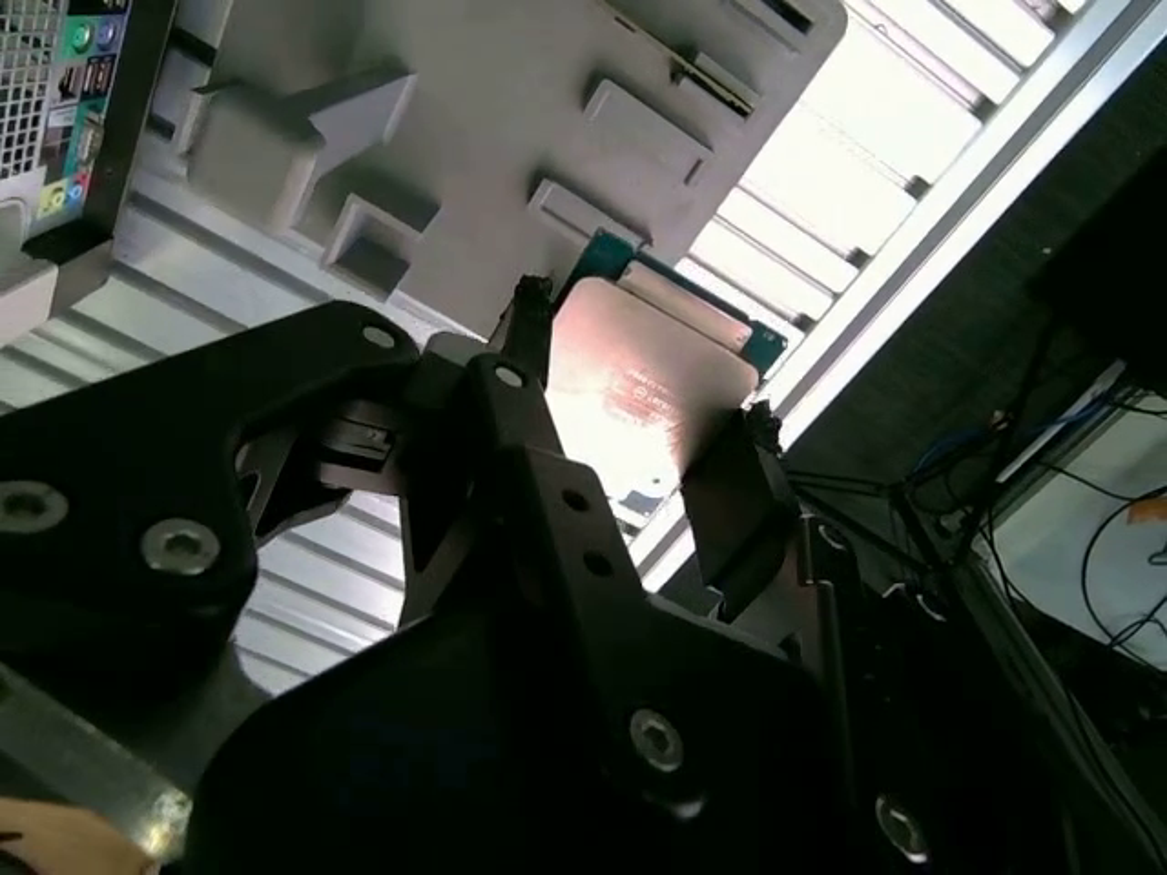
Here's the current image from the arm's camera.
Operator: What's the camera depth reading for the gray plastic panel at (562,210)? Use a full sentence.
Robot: From where the picture was taken, the gray plastic panel at (562,210) is about 0.323 m away.
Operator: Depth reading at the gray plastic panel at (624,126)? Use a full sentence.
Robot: Relative to the camera, the gray plastic panel at (624,126) sits at a depth of 0.305 m.
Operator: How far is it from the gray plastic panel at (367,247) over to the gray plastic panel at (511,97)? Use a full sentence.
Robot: The gray plastic panel at (367,247) and the gray plastic panel at (511,97) sit about 0.095 m from each other.
